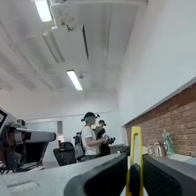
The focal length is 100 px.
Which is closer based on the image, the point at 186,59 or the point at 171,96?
the point at 186,59

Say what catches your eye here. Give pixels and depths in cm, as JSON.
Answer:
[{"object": "yellow utility knife", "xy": [134, 141], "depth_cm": 11.2}]

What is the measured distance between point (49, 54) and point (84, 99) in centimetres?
219.0

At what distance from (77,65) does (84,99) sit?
72.31 inches

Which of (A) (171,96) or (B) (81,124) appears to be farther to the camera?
(B) (81,124)

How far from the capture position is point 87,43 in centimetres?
235.3

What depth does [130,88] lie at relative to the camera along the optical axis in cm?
221.0

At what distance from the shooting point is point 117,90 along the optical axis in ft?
13.621

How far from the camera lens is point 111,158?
0.308 ft

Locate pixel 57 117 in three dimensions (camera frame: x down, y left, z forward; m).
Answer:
(0.771, 1.702, 4.398)

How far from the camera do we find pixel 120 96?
144.28 inches

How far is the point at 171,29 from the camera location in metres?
0.667

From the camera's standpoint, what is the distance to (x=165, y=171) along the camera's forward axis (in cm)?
5.5

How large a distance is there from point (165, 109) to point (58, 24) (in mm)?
1982

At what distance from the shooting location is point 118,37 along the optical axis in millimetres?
2020

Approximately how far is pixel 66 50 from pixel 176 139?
2.301 metres

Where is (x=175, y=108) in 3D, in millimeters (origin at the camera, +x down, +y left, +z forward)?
(96, -798, 871)

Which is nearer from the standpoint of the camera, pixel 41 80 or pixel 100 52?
pixel 100 52
